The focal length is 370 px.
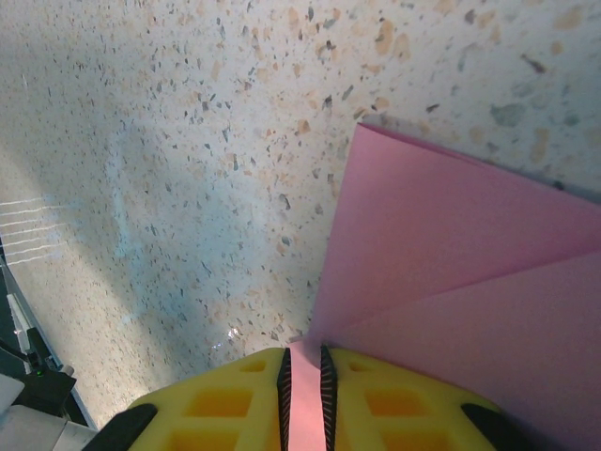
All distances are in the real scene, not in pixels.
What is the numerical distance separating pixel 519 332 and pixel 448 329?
12 mm

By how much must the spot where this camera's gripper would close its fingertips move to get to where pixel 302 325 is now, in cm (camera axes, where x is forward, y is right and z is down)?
(0.7, -0.1, -0.8)

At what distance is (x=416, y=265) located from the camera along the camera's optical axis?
0.069 meters

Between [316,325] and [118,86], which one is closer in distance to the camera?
[316,325]

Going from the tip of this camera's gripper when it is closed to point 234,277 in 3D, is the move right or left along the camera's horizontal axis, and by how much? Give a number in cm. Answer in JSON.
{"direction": "left", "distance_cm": 2.3}

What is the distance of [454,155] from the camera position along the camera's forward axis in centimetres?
6.2

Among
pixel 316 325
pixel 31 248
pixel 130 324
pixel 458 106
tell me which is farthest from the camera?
pixel 31 248

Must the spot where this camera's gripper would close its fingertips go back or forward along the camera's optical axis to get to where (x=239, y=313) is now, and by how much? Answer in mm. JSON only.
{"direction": "forward", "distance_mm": 28}

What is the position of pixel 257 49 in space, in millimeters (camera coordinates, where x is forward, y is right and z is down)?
(89, -11, -44)

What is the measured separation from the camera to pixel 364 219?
0.075 metres

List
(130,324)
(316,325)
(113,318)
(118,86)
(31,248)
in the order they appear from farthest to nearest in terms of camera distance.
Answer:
1. (31,248)
2. (113,318)
3. (130,324)
4. (118,86)
5. (316,325)

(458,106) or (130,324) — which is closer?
(458,106)

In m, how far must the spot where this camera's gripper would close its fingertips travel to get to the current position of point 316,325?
0.010

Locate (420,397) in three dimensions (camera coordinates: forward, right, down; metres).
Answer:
(0.067, 0.022, 0.031)

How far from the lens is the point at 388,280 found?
0.074 m

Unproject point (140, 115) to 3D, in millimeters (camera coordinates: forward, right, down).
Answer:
(141, -62, -44)

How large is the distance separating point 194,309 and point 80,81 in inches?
5.05

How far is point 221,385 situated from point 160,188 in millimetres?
94

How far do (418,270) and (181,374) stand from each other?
0.139 m

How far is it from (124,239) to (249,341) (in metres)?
0.099

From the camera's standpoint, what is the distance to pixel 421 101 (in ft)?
0.210

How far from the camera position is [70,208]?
0.791 ft

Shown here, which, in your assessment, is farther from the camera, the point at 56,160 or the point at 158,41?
the point at 56,160

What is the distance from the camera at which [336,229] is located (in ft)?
0.269

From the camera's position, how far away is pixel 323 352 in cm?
8.6

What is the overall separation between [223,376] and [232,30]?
8.3 centimetres

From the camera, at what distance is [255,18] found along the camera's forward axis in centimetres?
8.7
